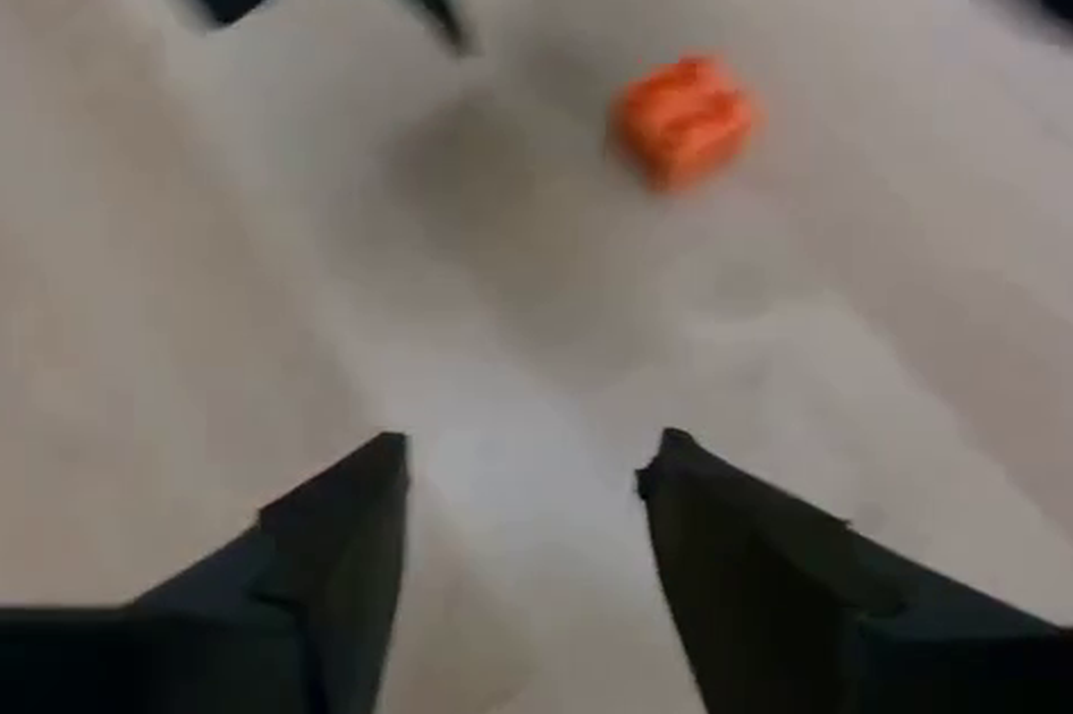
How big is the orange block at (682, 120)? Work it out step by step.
Actual size ≈ 3.8 cm
Edge pixels: (636, 155), (734, 82)
Size in pixels = sqrt((734 - 636)^2 + (155 - 82)^2) = 122 px
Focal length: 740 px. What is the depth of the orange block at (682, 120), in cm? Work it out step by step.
Depth = focal length * actual size / size in pixels = 740 * 3.8 / 122 = 23.0 cm
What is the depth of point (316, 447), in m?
0.222
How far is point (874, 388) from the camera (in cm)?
21.5
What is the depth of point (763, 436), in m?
0.213
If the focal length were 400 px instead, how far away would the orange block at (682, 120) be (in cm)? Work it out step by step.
Depth = focal length * actual size / size in pixels = 400 * 3.8 / 122 = 12.5 cm
